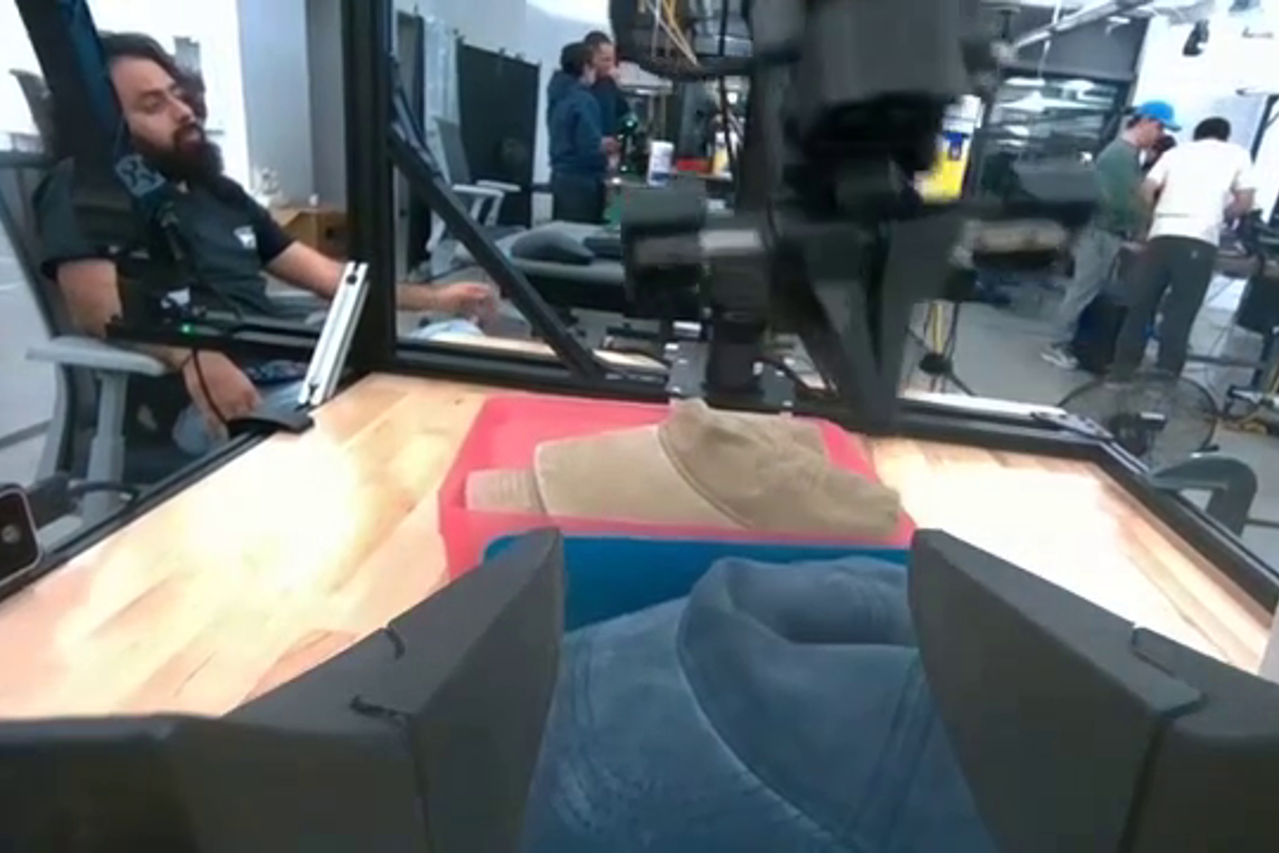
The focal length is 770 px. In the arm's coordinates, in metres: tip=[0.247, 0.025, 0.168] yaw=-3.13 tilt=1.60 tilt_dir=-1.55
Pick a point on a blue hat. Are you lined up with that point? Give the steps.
Blue hat: pixel (749, 733)
Spot straight below the gripper: below the picture
Gap right in the picture ≈ 0.025 m
Gap up in the picture ≈ 0.096 m
Picture right, in the arm's axes = (cos(yaw), sin(yaw)) = (cos(-3.13), sin(-3.13)) = (-1.000, -0.012)
Picture up, in the arm's axes = (-sin(yaw), cos(yaw)) = (0.012, -1.000)
Move = gap right × picture right + gap up × picture up = 0.025 × (-1.000, -0.012) + 0.096 × (0.012, -1.000) = (-0.024, -0.096) m
Goal = tip + move = (0.247, 0.025) + (-0.024, -0.096) = (0.223, -0.071) m
Distance to move = √((-0.024)² + (-0.096)²) = 0.099 m
Lined up (within 0.02 m)? 0.099 ≥ 0.02, so no
